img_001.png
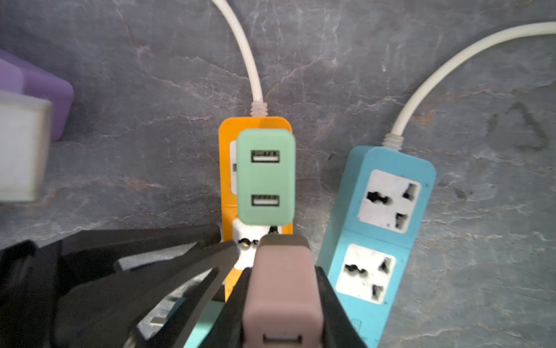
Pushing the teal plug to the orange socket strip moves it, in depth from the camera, farther
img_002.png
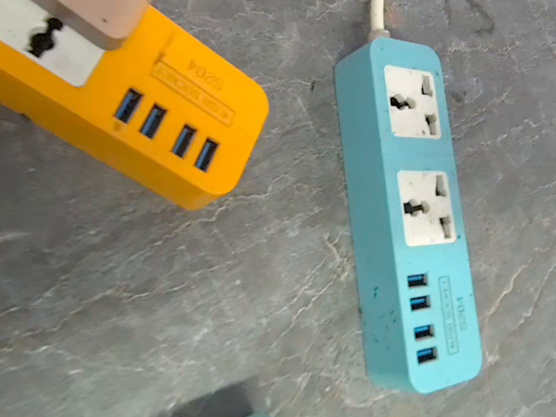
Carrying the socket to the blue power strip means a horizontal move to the right in the frame.
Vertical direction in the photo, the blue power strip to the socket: up.
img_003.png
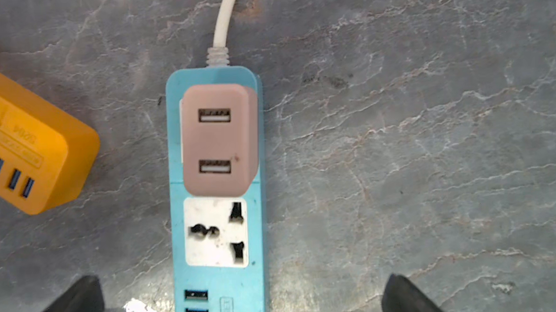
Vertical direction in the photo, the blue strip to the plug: up.
